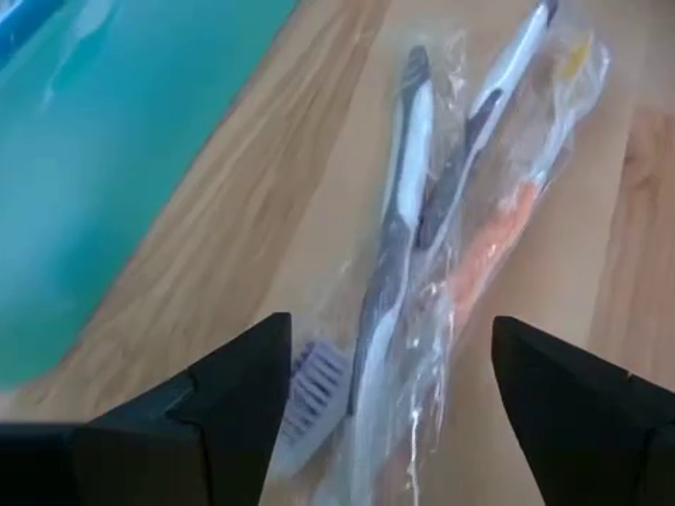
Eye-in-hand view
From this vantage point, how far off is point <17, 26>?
16.1 cm
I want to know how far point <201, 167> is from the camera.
14.8 cm
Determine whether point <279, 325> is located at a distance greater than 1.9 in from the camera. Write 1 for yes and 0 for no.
1
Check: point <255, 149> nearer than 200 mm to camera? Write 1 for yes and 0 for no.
1
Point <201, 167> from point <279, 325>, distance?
7.3 cm
